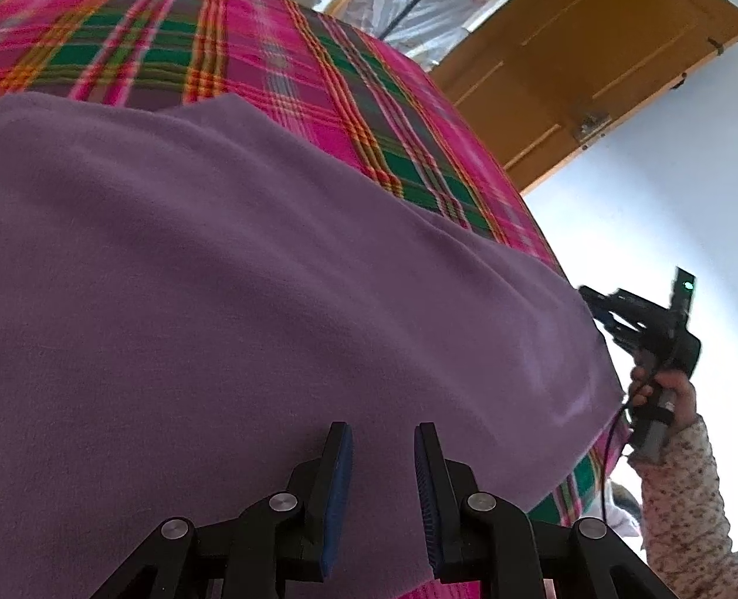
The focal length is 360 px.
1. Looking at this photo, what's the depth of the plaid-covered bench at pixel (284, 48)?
0.291 metres
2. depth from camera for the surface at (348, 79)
0.329 metres
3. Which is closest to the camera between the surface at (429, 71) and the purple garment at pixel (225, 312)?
the purple garment at pixel (225, 312)
